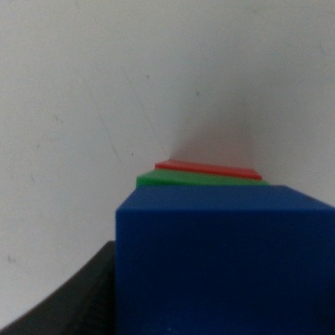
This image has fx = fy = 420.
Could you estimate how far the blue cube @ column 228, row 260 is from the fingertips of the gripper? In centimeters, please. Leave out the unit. 1.9
